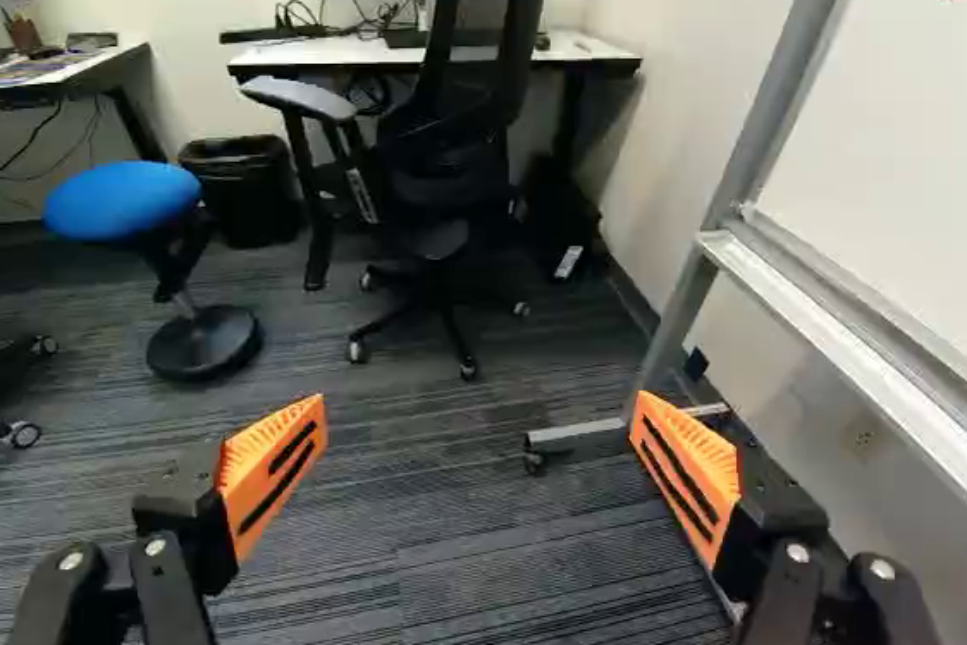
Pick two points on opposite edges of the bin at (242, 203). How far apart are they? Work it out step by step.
Actual span ≈ 45.1 cm
Opposite edges: (229, 138), (252, 248)
Apparent span = √((252 − 229)² + (248 − 138)²) = 112 px
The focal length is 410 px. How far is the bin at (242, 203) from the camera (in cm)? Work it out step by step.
Depth = focal length × actual span / apparent span = 410 × 45.1 / 112 = 165.1 cm
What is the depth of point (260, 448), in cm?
14.0
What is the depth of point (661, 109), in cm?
127.8
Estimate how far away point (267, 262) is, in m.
1.74
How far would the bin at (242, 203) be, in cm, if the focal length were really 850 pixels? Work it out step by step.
Depth = focal length × actual span / apparent span = 850 × 45.1 / 112 = 342.3 cm
